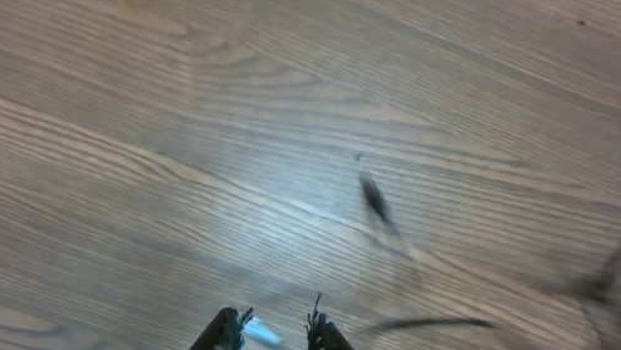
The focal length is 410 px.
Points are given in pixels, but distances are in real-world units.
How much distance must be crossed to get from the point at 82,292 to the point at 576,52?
561mm

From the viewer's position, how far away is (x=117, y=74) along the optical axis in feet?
1.17

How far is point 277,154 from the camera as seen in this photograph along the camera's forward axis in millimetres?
381

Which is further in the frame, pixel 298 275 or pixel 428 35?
pixel 428 35

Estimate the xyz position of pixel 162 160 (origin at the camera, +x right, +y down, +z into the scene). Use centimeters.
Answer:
(-13.2, -1.3, 35.6)

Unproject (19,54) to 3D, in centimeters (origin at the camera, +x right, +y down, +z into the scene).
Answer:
(-25.4, -10.5, 33.9)

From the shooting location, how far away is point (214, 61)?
37.9 centimetres

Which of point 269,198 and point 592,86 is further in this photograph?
point 592,86

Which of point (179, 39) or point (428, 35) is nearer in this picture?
point (179, 39)

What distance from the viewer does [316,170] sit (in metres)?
0.39

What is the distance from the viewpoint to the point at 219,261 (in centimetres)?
35.6

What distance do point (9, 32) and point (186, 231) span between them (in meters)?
0.23

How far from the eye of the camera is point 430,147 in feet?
1.38

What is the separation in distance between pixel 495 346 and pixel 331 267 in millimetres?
186

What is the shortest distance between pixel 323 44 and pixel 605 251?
36.9 centimetres

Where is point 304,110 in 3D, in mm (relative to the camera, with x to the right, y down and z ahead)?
(-6, -61, 393)

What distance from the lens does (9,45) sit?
338mm

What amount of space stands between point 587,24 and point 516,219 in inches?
9.60

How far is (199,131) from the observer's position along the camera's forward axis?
14.44 inches

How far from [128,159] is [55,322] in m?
0.15

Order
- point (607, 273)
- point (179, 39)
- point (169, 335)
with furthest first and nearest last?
point (607, 273), point (179, 39), point (169, 335)

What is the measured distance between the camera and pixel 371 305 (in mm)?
384

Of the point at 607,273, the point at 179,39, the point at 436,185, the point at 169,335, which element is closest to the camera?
the point at 169,335
